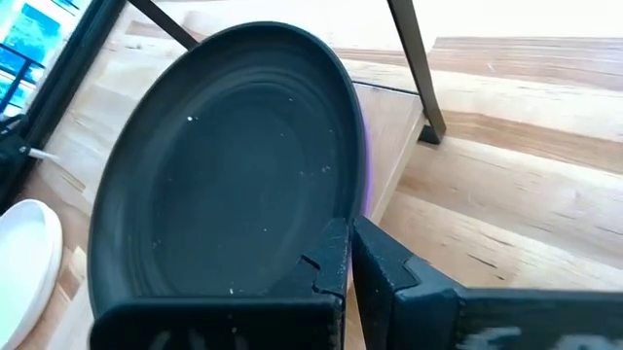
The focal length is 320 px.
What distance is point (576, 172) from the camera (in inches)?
6.24

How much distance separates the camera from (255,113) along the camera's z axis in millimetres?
188

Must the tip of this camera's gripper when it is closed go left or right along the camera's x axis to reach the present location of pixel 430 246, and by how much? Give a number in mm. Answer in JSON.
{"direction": "right", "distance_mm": 54}

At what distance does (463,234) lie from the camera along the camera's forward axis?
0.173 metres

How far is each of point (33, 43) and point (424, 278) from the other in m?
3.242

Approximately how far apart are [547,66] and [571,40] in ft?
0.063

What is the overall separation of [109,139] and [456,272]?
41.1 centimetres

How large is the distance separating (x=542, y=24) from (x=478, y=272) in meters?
0.153

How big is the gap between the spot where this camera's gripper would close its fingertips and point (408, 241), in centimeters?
9.0

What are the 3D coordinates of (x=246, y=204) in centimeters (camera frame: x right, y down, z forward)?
(-3.9, 1.6, 17.4)

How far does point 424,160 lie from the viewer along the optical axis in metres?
0.197

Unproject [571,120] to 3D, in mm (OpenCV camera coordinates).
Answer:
(136, -30, 167)

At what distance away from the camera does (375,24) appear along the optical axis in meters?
0.248

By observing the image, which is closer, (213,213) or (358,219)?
(358,219)

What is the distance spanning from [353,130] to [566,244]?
11.8cm

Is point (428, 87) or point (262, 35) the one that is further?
point (262, 35)

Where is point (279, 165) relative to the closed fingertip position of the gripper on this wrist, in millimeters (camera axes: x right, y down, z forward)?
(-31, -24, 61)

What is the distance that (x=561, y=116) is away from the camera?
0.556 feet

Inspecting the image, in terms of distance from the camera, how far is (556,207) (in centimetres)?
15.8

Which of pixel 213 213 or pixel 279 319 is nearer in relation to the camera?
pixel 279 319

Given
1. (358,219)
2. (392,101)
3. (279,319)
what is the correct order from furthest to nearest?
(392,101) > (358,219) > (279,319)

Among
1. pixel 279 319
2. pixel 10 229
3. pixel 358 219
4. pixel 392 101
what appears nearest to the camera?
pixel 279 319

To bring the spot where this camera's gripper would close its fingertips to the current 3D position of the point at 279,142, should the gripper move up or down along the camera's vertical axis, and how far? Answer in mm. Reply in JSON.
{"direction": "up", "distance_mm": 37}

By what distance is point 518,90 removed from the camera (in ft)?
0.603

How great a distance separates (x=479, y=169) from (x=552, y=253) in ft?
0.179

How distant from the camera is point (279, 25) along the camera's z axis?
17.5cm

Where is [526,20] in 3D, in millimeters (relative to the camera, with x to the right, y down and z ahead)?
(129, -96, 193)
